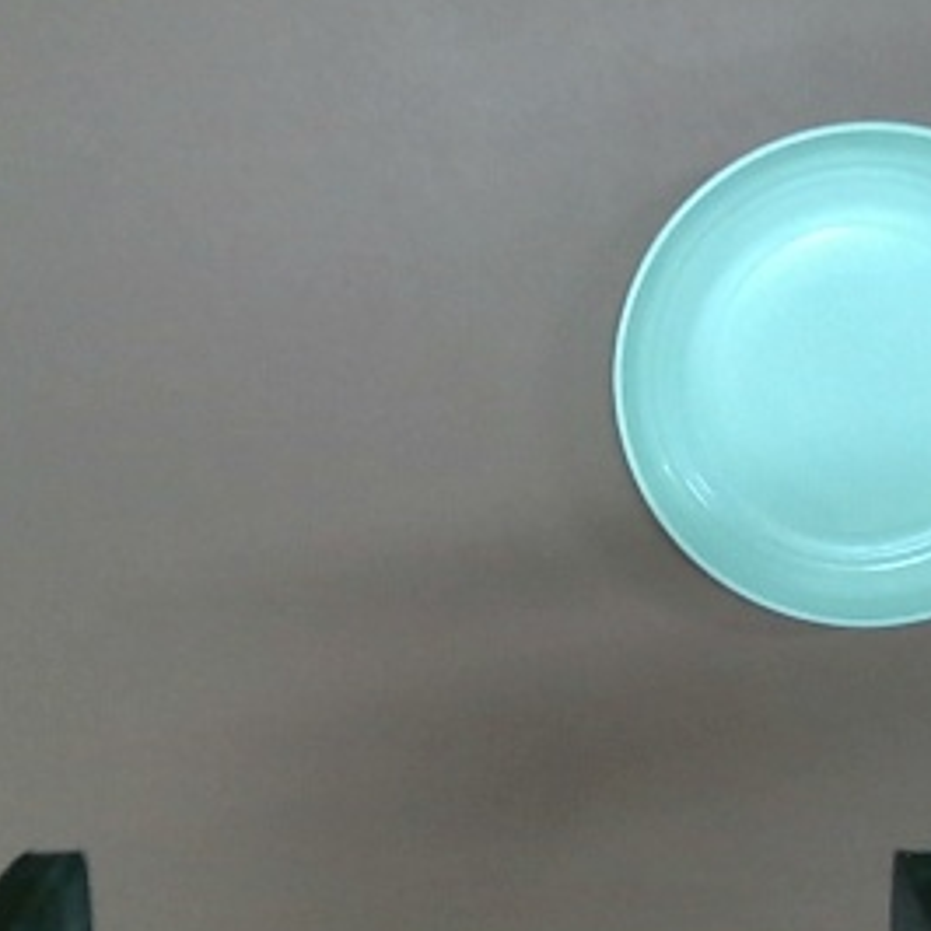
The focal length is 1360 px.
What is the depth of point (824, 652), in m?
0.564
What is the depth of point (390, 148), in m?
0.549
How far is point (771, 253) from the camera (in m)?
0.542
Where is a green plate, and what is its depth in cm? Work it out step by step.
Position in the image: (869, 334)
Endpoints: (869, 124), (869, 624)
Span in the image = 624 − 124 = 500 px
Actual span ≈ 19.8 cm
Depth = focal length × actual span ÷ span in the image = 1360 × 19.8 ÷ 500 = 53.9 cm
